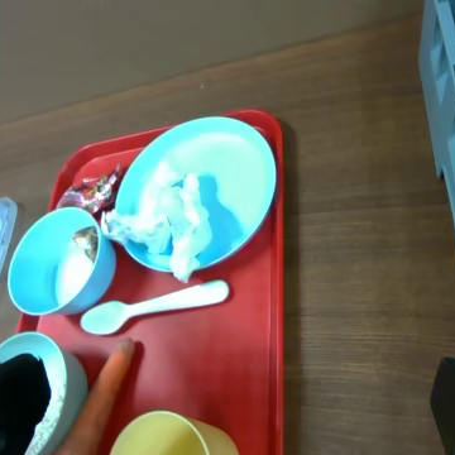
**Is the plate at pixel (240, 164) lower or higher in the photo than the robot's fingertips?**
Higher.

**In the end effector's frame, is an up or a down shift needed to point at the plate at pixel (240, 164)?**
down

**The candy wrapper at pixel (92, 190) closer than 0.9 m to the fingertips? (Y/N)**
Y.

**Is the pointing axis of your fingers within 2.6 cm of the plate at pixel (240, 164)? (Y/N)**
N.

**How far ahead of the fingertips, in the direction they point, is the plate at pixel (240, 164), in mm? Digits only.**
351

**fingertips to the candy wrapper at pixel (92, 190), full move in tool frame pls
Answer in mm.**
left 177, down 95, forward 397

